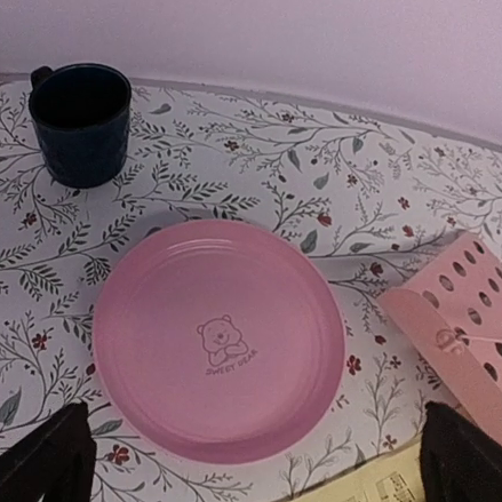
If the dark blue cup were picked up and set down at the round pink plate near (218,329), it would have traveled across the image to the right.
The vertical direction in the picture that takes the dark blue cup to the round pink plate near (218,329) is down.
